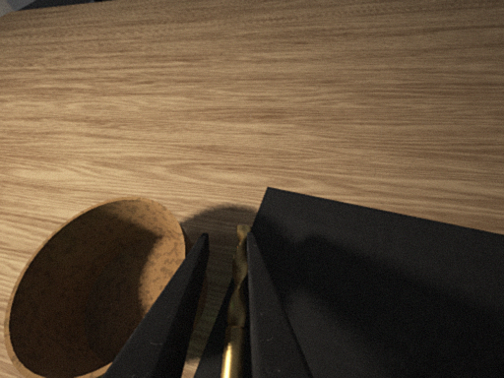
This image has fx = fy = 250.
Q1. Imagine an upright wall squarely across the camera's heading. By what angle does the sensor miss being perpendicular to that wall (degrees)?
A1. about 37 degrees

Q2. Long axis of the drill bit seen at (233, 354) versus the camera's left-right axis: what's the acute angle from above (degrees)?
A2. about 87 degrees

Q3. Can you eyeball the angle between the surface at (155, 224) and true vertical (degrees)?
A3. about 4 degrees

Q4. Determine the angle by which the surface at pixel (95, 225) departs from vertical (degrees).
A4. about 4 degrees

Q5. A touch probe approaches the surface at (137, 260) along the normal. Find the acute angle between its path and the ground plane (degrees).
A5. about 90 degrees

